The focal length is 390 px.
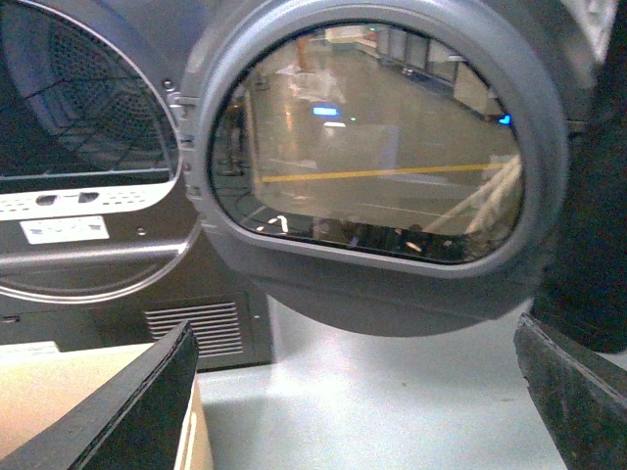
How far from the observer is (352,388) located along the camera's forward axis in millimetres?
764

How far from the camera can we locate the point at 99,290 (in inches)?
26.69

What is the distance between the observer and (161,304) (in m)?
0.695

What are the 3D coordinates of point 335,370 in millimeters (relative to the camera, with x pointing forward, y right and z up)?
(797, 44, -267)

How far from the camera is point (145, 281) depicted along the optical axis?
0.671 m

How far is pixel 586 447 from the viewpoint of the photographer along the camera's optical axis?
0.251ft

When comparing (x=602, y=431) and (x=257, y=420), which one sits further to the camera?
(x=257, y=420)

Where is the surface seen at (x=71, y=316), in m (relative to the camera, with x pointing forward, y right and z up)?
(0.687, -0.432, -0.137)

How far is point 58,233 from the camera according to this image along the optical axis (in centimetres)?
65.0

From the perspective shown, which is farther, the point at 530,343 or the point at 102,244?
the point at 102,244

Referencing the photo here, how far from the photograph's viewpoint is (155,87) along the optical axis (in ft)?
1.733

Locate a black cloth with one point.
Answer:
(597, 196)

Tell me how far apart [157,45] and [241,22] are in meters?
0.170

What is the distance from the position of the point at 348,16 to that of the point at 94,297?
614 mm

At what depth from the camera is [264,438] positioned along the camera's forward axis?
2.226 feet

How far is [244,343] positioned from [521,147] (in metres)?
0.605

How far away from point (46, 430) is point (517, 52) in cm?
38.7

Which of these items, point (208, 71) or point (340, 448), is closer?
point (208, 71)
